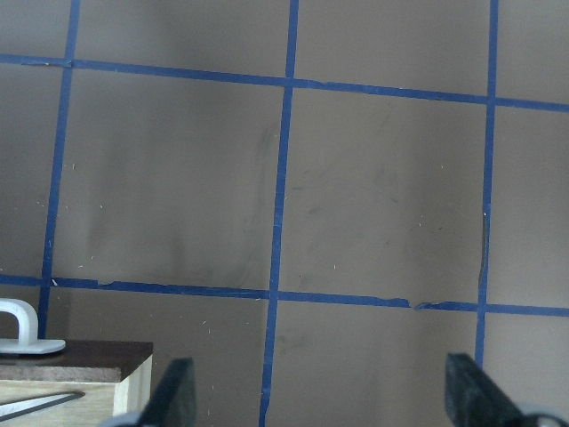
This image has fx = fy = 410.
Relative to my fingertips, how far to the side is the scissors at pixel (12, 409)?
Left 226 mm.

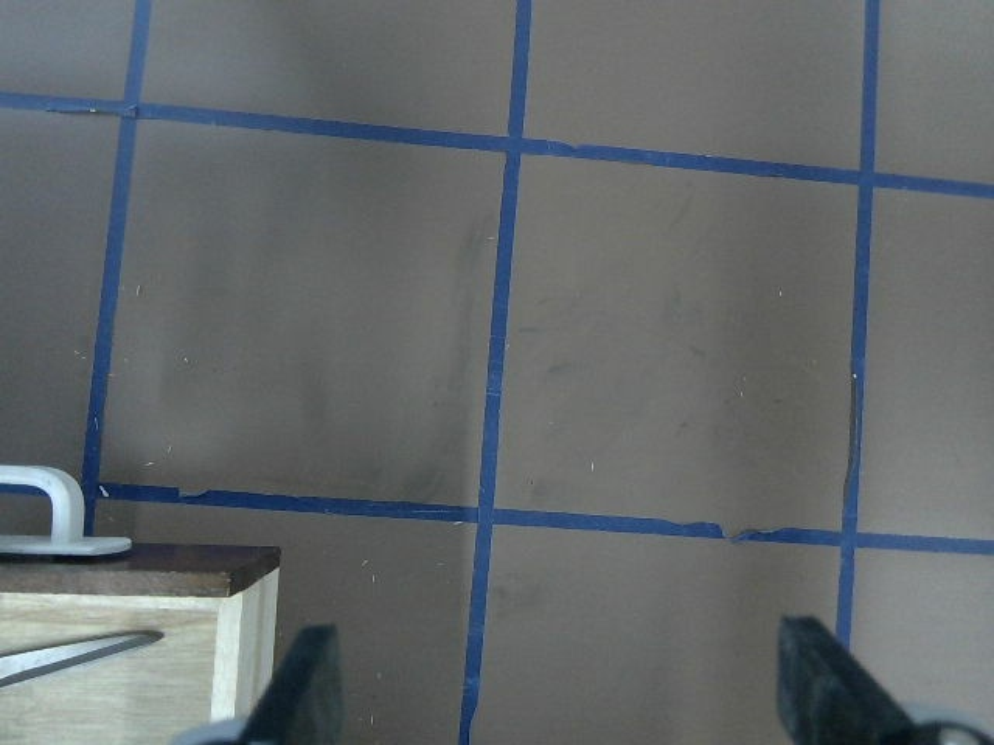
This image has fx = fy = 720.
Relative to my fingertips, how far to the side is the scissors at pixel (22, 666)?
Left 228 mm.

